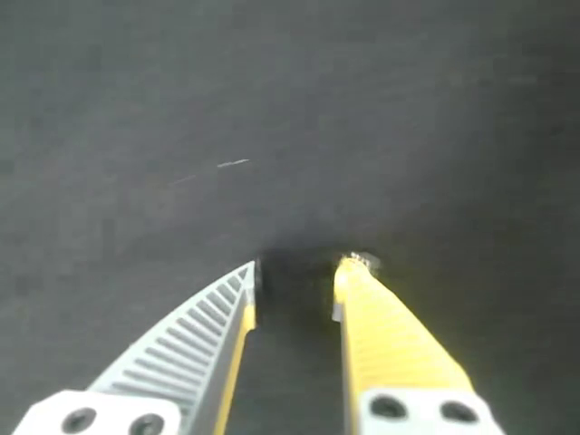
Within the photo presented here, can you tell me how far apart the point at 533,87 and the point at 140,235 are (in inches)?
4.58

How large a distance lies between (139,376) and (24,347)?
7.9 centimetres

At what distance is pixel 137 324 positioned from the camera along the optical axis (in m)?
0.132

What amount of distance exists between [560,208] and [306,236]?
0.072 metres

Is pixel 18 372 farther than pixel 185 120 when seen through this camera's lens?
Yes

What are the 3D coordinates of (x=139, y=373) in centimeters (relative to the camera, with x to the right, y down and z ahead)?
(-2.8, 3.2, 8.3)

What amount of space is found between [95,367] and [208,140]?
0.085 m

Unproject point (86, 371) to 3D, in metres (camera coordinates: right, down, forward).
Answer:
(-0.064, 0.053, 0.138)

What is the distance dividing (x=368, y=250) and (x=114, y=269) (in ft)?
0.254

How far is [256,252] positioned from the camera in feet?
0.405

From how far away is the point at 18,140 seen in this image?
0.388 ft

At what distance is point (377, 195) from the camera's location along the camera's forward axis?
4.63 inches

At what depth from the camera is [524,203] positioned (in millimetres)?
117

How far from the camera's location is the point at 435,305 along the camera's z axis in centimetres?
12.6

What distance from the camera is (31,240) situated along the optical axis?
0.414 ft

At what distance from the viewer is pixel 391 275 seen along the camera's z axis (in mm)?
124

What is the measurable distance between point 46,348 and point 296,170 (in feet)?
0.332

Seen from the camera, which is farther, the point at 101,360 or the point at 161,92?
the point at 101,360

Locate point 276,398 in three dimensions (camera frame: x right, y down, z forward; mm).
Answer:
(-1, 61, 136)

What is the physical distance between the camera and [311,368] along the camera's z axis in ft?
0.435

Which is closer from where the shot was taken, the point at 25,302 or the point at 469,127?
the point at 469,127
